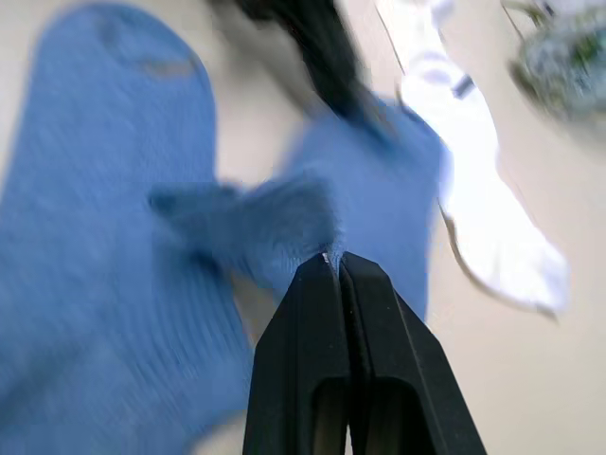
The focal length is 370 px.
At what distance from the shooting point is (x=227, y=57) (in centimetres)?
22.4

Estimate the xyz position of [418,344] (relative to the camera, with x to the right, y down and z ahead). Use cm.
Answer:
(2.1, 2.1, 6.5)

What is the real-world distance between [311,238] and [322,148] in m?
0.112

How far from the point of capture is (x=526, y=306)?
0.233 meters

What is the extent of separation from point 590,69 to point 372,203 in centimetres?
34.1

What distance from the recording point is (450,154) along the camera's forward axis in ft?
0.910

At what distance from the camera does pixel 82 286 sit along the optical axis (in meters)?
0.126

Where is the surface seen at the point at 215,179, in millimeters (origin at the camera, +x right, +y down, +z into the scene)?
(-41, -22, 174)

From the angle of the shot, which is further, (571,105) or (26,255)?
(571,105)

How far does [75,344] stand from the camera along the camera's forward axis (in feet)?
0.381

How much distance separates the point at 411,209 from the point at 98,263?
16.5cm

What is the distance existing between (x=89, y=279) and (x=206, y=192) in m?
0.055

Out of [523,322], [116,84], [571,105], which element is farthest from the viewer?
[571,105]

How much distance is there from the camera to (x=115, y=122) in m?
0.165

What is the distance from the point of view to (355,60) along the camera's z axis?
208 mm

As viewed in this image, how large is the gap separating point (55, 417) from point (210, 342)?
1.92 inches

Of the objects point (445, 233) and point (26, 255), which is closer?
point (26, 255)

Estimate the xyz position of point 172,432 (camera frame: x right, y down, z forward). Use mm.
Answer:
(-41, 65, 115)

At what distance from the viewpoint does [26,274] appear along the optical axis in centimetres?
12.1

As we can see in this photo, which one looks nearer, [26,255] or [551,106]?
[26,255]

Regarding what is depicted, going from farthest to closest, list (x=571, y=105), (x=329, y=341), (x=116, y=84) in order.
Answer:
1. (x=571, y=105)
2. (x=116, y=84)
3. (x=329, y=341)

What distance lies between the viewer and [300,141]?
0.699 feet

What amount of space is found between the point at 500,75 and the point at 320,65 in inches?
12.37
